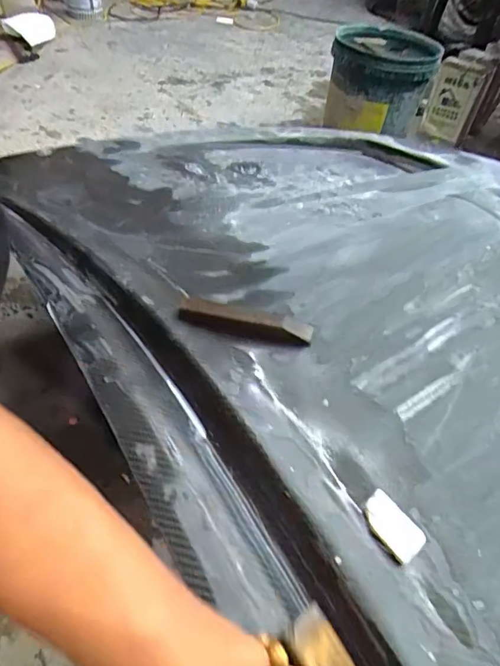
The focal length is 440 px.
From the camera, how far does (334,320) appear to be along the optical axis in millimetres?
451

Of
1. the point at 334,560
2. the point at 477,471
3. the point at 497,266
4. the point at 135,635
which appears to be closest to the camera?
the point at 135,635

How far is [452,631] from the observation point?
293 mm

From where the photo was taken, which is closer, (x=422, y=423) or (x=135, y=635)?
(x=135, y=635)

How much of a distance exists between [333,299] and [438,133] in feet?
4.961

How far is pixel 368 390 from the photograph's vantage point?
40.4 cm

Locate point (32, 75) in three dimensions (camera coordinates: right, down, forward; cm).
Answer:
(-82.3, -97.5, 165.1)

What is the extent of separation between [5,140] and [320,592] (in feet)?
4.943

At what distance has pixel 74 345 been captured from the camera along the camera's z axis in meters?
0.442

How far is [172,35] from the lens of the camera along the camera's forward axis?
7.022 ft

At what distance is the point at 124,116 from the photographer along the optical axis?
4.850 feet

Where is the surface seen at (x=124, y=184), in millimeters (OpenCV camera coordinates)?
(-184, -218, 641)

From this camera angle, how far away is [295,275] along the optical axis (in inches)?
19.68

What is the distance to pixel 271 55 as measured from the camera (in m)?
2.201

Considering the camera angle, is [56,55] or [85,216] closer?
[85,216]

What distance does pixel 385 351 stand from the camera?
424 millimetres

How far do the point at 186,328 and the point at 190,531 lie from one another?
0.194 metres

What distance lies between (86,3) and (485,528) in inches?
105.92

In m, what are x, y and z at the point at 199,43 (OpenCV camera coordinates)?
(-0.255, -1.462, 2.202)

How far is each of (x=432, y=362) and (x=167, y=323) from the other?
0.263 m

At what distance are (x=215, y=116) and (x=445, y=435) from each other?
5.233ft

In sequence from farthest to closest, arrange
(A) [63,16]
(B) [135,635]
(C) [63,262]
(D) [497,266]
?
1. (A) [63,16]
2. (C) [63,262]
3. (D) [497,266]
4. (B) [135,635]
